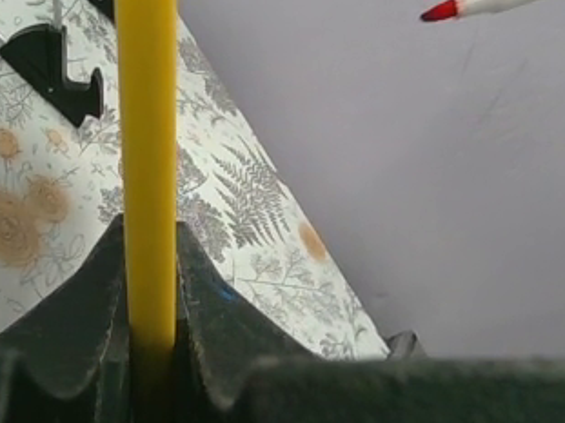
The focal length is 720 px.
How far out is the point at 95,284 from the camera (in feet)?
0.34

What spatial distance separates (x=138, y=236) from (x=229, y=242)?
461 mm

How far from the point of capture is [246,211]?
59.2 centimetres

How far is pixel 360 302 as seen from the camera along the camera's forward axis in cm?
75.2

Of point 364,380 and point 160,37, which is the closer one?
point 364,380

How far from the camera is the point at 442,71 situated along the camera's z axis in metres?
0.67

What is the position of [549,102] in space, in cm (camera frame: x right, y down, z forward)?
(22.8, -9.6, 65.5)

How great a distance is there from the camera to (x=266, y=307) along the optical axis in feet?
1.76

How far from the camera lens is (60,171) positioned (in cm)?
40.8

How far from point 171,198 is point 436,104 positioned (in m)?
0.63

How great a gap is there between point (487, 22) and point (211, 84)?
25.1cm

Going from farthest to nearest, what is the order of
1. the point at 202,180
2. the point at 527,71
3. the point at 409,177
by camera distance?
1. the point at 409,177
2. the point at 527,71
3. the point at 202,180

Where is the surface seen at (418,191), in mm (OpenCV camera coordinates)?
(126, -20, 707)

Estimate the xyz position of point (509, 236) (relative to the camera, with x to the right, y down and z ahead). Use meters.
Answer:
(0.204, 0.021, 0.696)

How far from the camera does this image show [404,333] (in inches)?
29.50

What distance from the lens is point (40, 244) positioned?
0.36m

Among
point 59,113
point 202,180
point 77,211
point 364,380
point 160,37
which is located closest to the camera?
point 364,380

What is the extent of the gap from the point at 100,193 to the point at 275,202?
0.24m

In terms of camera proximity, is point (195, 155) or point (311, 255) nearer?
point (195, 155)

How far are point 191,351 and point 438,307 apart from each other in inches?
26.39

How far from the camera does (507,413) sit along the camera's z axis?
0.04 meters

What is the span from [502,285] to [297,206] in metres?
0.20

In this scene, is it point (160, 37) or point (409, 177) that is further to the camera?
point (409, 177)
